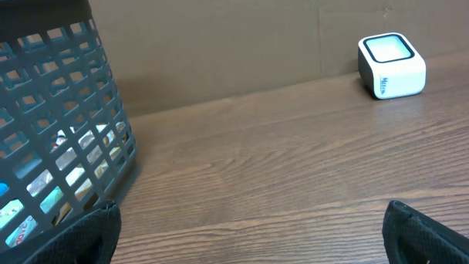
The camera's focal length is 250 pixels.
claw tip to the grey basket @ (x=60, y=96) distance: 271 mm
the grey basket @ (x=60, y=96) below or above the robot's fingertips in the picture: above
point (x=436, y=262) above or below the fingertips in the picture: below
